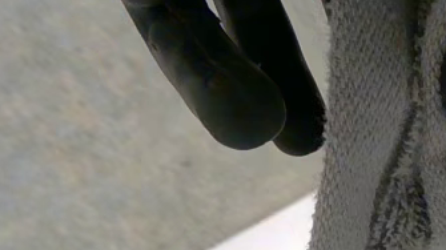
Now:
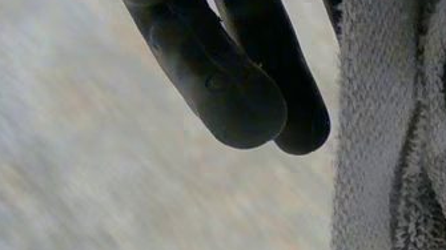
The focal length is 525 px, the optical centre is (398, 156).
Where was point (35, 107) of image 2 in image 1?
out of view
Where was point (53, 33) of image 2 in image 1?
out of view
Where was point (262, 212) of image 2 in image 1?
[42, 121]
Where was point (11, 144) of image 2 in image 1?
out of view
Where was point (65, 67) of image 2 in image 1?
out of view
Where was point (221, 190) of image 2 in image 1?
out of view
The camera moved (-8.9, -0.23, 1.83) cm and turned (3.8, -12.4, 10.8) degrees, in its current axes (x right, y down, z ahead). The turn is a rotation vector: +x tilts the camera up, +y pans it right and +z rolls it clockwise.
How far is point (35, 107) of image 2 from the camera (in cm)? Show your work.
Same point in image 1: out of view, so can't triangulate
Depth ≈ 53.3 cm
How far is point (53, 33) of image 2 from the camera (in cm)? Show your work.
Same point in image 1: out of view, so can't triangulate
Depth ≈ 53.6 cm
